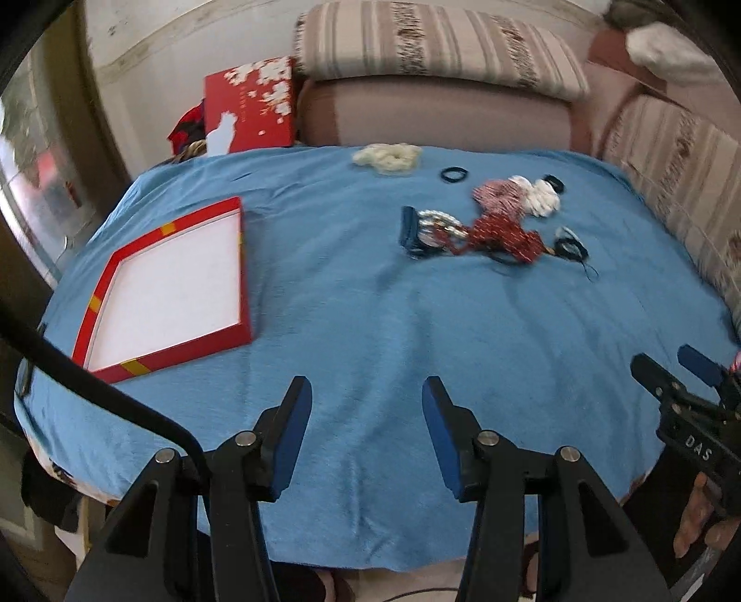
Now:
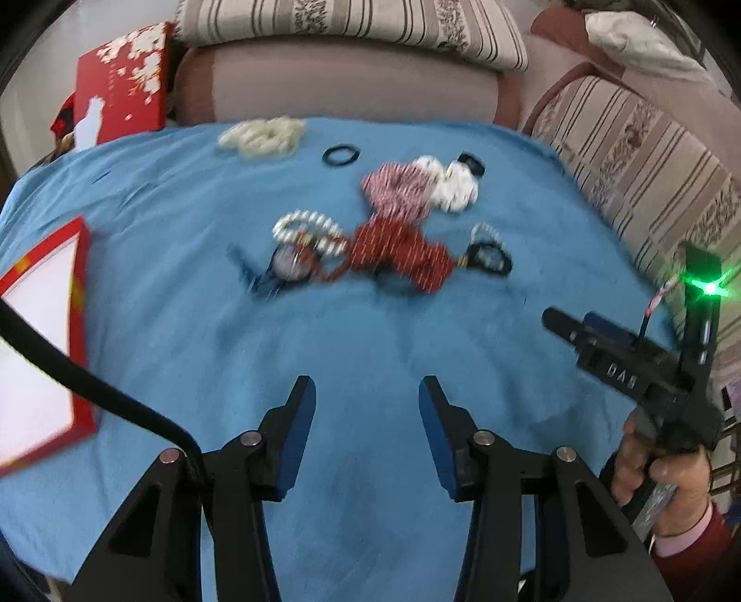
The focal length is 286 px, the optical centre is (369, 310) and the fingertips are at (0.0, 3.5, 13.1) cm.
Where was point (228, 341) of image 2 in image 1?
[384, 286]
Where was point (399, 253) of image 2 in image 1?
[506, 234]
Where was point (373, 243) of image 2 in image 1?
[488, 227]
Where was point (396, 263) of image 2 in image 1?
[504, 242]
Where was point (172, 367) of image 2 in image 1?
[336, 300]
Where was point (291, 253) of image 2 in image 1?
[430, 231]
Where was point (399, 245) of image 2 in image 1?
[506, 229]
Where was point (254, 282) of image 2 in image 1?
[404, 249]
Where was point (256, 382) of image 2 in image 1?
[407, 312]
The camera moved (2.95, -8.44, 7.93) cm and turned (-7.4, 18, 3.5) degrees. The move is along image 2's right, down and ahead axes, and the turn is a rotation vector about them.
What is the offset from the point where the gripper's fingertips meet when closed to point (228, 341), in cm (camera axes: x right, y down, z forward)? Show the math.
Same point in image 1: (384, 286)
Lens distortion: small
Without the rotation = (384, 286) rotated by (7.4, -18, -3.5) degrees = (289, 248)
Shift in y = 248 - 341 = -93 px
Pixels from centre = 248 - 310 = -62 px
Depth = (focal length * move down - pixels from centre * move ahead) / shift = (286 * (-8.44) - (-62) * 7.93) / (-93) = (-2413.84 - (-491.66)) / (-93) = -1922.18 / (-93) = 20.7 cm
Right of the camera ~ -11.3 cm
Down from the camera ~ 2.5 cm
Offset = (right, down, depth) - fingertips = (-11.3, 2.5, 20.7) - (0.0, 3.5, 13.1) = (-11.3, -1.0, 7.6) cm
Would closing now pinch that exact spot? no
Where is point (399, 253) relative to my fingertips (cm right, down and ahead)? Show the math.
Same point in image 1: (506, 234)
Lens distortion: too large to triangulate
Estimated depth ~ 23.2 cm
Right of the camera = (x - centre x) * depth / focal length = (399 - 369) * 23.2 / 286 = 2.4 cm
Down from the camera = (y - centre y) * depth / focal length = (253 - 310) * 23.2 / 286 = -4.6 cm
Offset = (right, down, depth) - fingertips = (2.4, -4.6, 23.2) - (0.0, 3.5, 13.1) = (2.4, -8.1, 10.1) cm
Would closing now pinch that exact spot? no
